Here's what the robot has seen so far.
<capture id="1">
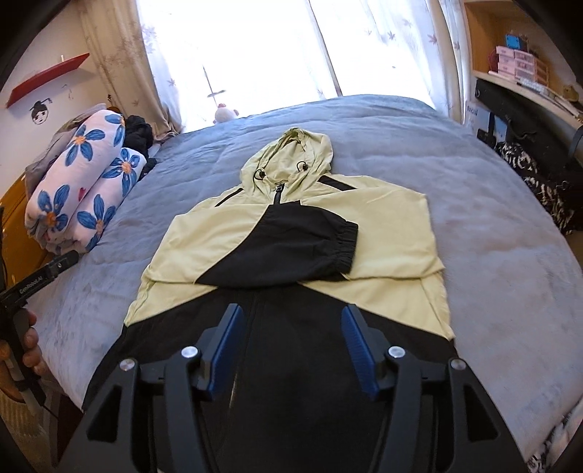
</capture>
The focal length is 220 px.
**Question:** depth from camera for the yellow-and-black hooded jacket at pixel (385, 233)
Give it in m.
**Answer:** 0.349 meters

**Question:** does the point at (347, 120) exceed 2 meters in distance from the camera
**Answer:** no

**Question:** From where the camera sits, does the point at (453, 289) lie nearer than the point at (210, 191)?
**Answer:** yes

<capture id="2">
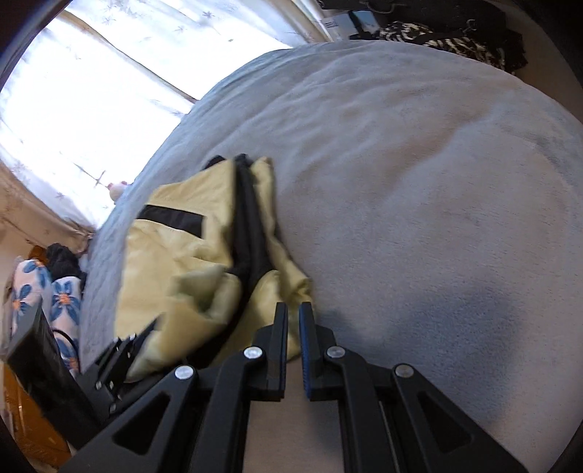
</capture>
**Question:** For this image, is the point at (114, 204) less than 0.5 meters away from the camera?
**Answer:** no

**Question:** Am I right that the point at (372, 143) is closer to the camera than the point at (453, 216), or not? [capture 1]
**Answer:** no

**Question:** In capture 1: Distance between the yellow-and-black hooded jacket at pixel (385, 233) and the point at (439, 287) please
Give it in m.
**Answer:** 0.129 meters

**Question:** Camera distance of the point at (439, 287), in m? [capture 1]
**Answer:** 0.265 meters

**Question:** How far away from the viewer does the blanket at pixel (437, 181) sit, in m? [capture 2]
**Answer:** 0.138 meters

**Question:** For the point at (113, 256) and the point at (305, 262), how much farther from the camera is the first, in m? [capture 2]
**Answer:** 0.383 meters

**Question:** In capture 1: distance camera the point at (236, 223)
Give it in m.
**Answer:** 0.443 meters

